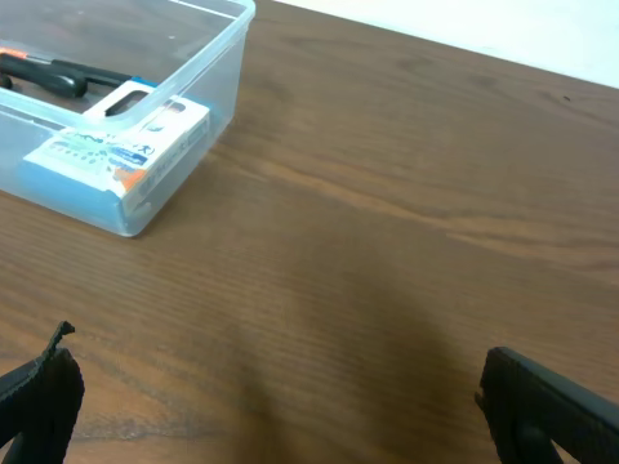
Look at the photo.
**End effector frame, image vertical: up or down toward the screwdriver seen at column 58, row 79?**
up

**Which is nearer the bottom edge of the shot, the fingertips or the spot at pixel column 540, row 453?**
the spot at pixel column 540, row 453

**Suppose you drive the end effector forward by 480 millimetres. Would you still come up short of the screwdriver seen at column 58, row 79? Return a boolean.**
false

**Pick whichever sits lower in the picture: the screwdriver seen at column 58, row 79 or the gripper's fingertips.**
the gripper's fingertips

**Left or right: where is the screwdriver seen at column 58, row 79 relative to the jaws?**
left

